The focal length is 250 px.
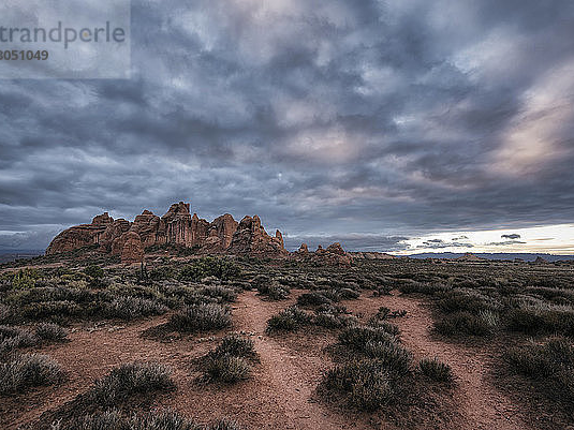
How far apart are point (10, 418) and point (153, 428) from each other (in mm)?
2370

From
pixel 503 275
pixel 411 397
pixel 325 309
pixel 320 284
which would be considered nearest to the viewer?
pixel 411 397

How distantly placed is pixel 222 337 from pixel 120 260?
57122mm

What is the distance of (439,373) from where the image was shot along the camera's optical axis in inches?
205

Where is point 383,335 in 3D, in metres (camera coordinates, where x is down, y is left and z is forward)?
(3.49, -2.78, 6.98)

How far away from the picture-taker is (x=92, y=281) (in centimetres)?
1314

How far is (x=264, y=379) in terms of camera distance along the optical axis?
17.5 ft

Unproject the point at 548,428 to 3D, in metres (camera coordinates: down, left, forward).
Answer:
(3.35, -4.09, 3.75)

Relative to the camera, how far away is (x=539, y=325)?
7.37 m

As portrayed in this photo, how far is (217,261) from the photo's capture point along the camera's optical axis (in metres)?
21.9

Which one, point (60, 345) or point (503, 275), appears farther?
point (503, 275)

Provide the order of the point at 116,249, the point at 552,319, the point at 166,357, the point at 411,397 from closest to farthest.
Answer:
the point at 411,397 < the point at 166,357 < the point at 552,319 < the point at 116,249

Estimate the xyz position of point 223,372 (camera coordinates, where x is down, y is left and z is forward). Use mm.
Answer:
(3240, 1282, 5007)

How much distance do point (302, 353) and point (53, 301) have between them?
8406 millimetres

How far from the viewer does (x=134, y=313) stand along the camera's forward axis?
28.3ft

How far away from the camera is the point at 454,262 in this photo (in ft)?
233

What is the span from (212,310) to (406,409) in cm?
641

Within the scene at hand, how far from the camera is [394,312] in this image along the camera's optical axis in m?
11.0

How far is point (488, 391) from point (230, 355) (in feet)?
17.9

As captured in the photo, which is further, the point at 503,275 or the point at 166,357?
the point at 503,275

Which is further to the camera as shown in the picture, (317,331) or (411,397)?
(317,331)

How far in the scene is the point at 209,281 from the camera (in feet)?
56.1

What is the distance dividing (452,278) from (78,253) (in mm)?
91986
